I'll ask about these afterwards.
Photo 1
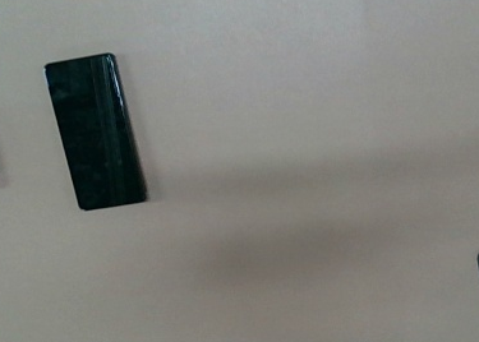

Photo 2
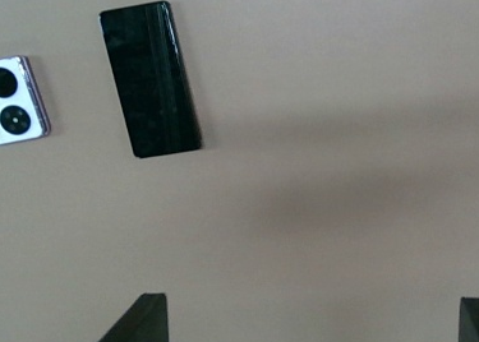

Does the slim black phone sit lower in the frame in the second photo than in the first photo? No
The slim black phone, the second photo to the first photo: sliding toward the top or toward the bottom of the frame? Toward the bottom
